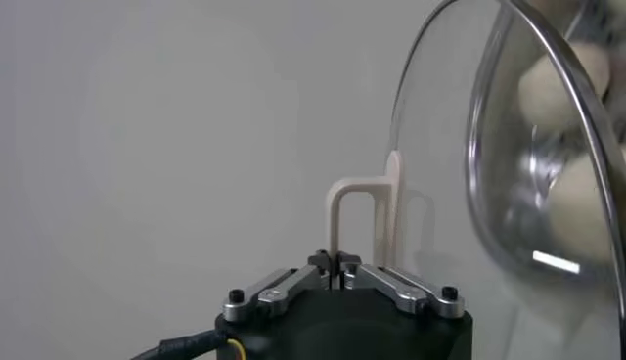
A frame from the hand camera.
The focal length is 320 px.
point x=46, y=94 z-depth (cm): 55.1
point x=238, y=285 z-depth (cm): 58.2
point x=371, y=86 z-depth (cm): 52.1
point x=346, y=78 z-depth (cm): 52.2
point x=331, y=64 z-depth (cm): 52.0
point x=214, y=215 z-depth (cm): 56.9
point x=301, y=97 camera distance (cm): 53.1
